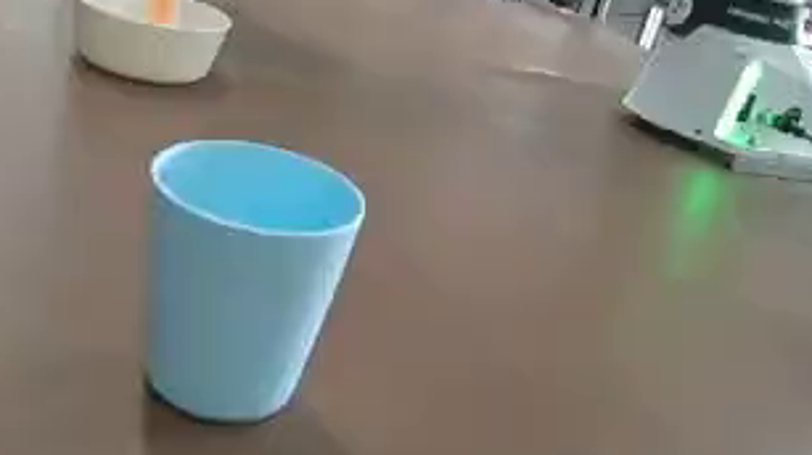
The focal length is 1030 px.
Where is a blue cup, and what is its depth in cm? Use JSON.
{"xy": [228, 329], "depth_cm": 35.2}
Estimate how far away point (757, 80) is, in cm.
93.7
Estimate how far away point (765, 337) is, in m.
0.57
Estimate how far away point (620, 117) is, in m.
1.00
